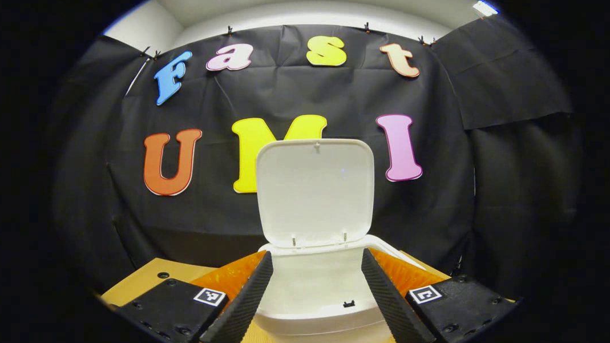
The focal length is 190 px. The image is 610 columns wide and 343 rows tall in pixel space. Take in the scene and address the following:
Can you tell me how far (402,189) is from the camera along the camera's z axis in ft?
1.982

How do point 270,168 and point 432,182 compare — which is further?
point 432,182

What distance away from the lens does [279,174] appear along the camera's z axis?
26.2cm

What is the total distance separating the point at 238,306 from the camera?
6.2cm

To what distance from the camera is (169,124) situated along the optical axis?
0.563 m

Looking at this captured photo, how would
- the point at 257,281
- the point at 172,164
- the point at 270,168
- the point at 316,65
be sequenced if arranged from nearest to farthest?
the point at 257,281
the point at 270,168
the point at 172,164
the point at 316,65

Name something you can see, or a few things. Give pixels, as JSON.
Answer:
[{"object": "white desktop bin", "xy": [321, 315]}]

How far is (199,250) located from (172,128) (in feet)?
1.733

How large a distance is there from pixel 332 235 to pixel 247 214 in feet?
1.227

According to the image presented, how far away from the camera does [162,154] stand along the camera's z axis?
1.794ft

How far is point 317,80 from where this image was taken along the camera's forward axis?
658 millimetres

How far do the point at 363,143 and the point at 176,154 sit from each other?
2.111 feet

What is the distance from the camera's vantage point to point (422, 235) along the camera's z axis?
0.564 meters

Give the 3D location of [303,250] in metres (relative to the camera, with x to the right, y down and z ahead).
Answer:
(-0.004, 0.139, 0.259)

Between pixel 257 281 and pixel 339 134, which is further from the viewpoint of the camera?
pixel 339 134

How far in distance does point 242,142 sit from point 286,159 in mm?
394

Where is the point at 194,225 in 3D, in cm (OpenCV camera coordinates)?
(-38.9, 20.9, 53.0)

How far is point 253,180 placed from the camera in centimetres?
58.5
